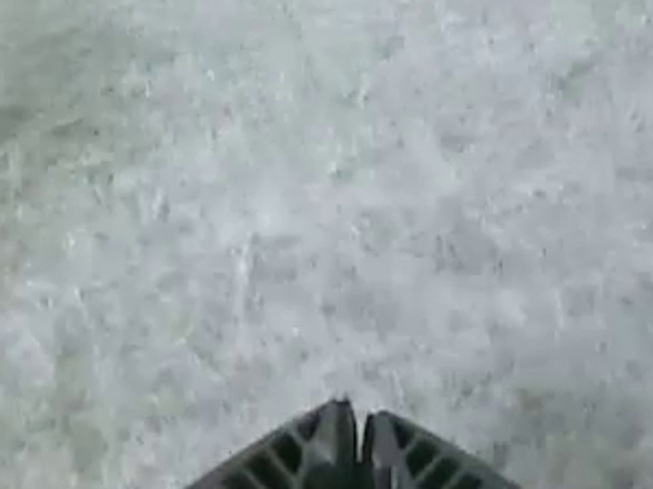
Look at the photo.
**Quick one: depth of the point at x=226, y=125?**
Approximately 217 mm.

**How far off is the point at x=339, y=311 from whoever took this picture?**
The point at x=339, y=311 sits about 188 mm away.

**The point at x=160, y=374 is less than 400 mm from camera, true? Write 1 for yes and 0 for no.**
1

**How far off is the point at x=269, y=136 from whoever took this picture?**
About 213 mm from the camera.

